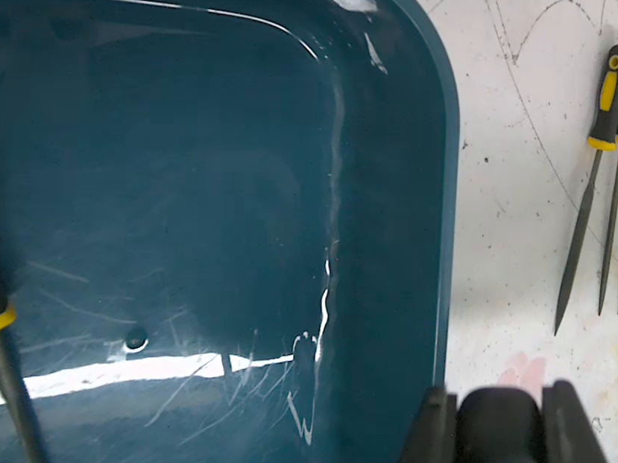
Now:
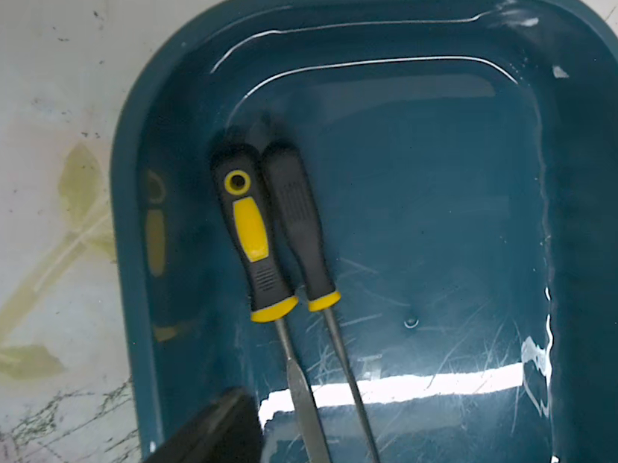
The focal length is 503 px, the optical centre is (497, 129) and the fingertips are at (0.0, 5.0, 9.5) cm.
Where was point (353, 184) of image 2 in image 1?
[60, 159]
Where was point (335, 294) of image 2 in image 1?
[7, 314]
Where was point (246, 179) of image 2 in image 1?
out of view
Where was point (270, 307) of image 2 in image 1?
out of view
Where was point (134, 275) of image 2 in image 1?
out of view
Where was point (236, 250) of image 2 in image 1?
out of view
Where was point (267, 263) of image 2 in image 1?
out of view
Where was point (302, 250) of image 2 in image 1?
out of view
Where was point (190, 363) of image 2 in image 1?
out of view
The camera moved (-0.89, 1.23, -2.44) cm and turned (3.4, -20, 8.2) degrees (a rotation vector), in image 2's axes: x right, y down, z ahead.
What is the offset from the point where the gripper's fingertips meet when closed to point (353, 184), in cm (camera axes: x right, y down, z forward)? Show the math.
Match in image 1: (60, 159)
Lens distortion: small
Corrected for the turn = (60, 159) rotated by (-3.4, 20, -8.2) degrees = (310, 220)
Shift in x = 310 - 353 = -43 px
Pixels from centre = 310 - 497 = -187 px
Depth = (focal length × move right - pixels from centre × move ahead) / shift = (503 × (-0.89) - (-187) × (-2.44)) / (-43) = (-447.67 - 456.28) / (-43) = -903.95 / (-43) = 21.0 cm
Right of the camera ≈ -6.0 cm
Down from the camera ≈ 2.1 cm
From the fingertips = (right, down, depth) - fingertips = (-6.0, 2.1, 21.0) - (0.0, 5.0, 9.5) = (-6.0, -2.9, 11.5) cm
Would closing now pinch that exact spot? no
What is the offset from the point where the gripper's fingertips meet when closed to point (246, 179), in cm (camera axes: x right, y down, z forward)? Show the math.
Match in image 1: out of view, so can't triangulate
Depth ≈ 18.2 cm
Right of the camera = (x - centre x) × depth / focal length = (246 - 497) × 18.2 / 503 = -9.1 cm
Down from the camera = (y - centre y) × depth / focal length = (179 - 129) × 18.2 / 503 = 1.8 cm
From the fingertips = (right, down, depth) - fingertips = (-9.1, 1.8, 18.2) - (0.0, 5.0, 9.5) = (-9.1, -3.2, 8.7) cm
Would closing now pinch that exact spot? no
